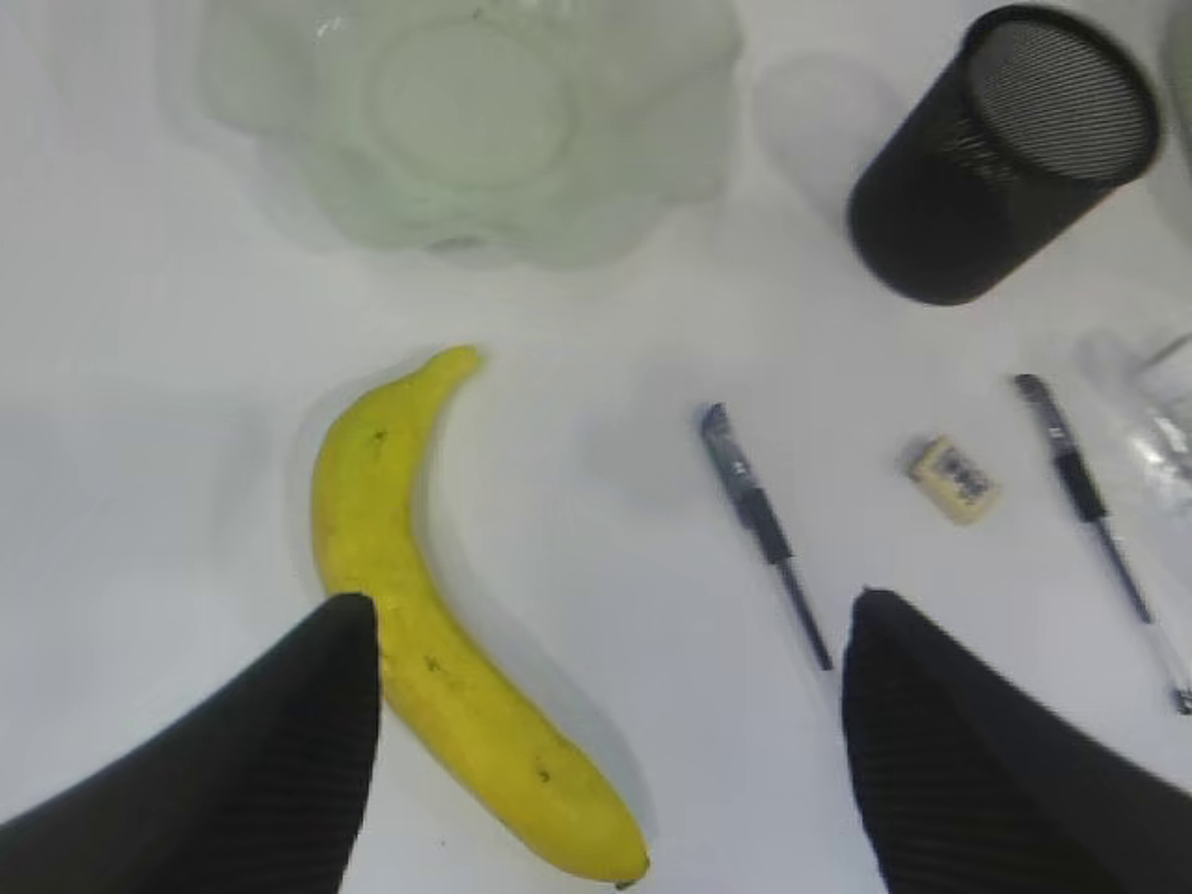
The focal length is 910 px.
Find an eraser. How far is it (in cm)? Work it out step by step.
Position in the image: (954, 481)
Opposite edges: (919, 449), (982, 512)
Apparent size = √((982 - 919)² + (512 - 449)²) = 89 px
Real size ≈ 3.6 cm
Depth = focal length · real size / apparent size = 910 · 3.6 / 89 = 36.8 cm
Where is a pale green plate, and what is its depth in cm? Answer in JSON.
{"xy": [464, 121], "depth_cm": 40.5}
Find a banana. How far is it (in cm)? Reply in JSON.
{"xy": [457, 671], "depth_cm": 29.6}
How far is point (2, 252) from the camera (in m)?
0.353
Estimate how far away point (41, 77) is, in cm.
37.9
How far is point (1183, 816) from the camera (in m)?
0.071
